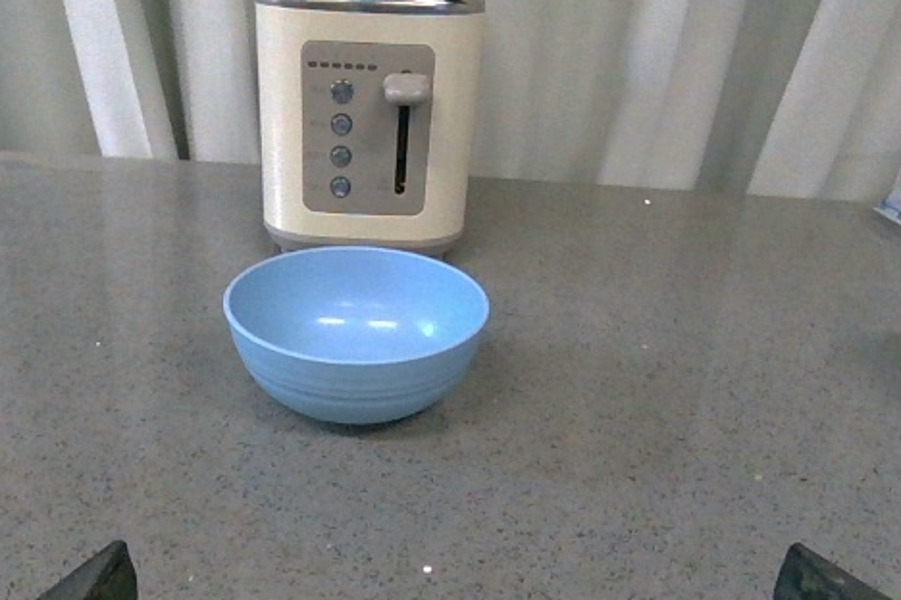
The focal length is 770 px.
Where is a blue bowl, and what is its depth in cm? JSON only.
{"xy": [353, 335], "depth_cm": 45.6}
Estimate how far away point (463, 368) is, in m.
0.38
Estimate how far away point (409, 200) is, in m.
0.54
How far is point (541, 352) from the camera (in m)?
0.47
